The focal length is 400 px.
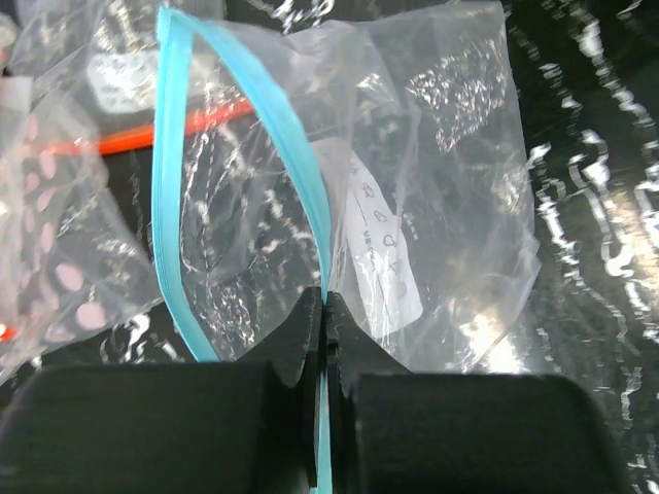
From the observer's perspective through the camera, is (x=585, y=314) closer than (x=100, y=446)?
No

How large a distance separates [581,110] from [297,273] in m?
0.277

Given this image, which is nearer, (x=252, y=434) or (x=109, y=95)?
(x=252, y=434)

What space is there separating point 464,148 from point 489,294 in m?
0.125

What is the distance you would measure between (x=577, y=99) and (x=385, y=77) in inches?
6.28

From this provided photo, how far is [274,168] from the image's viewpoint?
371mm

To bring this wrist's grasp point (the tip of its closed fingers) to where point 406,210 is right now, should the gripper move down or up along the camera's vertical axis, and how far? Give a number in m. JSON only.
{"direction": "up", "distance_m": 0.054}

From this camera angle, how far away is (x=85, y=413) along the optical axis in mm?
32

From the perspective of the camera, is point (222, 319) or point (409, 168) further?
point (222, 319)

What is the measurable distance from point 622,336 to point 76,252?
450 mm

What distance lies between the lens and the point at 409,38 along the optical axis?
349 millimetres

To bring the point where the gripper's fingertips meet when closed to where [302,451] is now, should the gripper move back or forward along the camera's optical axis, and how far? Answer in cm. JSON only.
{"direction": "back", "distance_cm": 8.4}

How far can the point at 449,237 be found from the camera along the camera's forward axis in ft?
1.113

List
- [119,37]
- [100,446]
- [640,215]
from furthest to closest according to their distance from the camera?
[119,37]
[640,215]
[100,446]

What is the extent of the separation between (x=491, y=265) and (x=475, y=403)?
1.069 ft

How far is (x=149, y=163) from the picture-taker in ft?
1.314

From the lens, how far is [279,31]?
0.377m

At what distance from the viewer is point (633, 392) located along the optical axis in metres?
0.316

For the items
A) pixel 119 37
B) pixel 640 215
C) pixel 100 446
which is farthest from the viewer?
pixel 119 37

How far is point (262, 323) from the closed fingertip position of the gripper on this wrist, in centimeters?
24.2

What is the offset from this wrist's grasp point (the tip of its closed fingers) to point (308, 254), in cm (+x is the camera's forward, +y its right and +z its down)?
(21.8, -1.9, -1.6)

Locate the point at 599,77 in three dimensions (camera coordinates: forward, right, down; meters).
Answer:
(0.326, 0.221, -0.142)

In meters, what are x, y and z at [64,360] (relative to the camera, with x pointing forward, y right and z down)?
(0.414, -0.278, 0.115)

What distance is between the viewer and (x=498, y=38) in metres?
0.340

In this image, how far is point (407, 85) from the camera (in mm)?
347

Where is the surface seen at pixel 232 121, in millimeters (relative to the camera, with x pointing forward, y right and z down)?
(379, -93, -122)

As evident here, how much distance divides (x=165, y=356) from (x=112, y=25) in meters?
0.319
